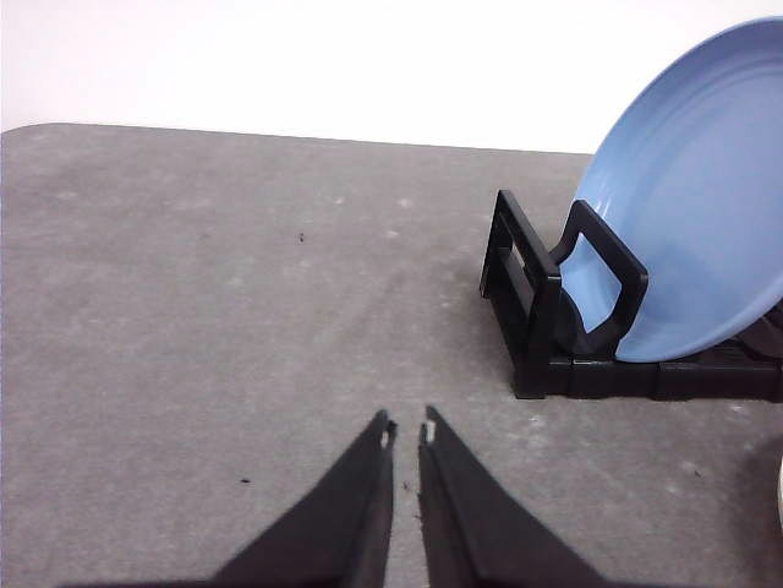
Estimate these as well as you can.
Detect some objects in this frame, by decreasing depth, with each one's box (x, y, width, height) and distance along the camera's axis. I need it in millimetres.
- blue plate: [560, 17, 223, 344], 345 mm
- black dish rack: [481, 190, 302, 212], 303 mm

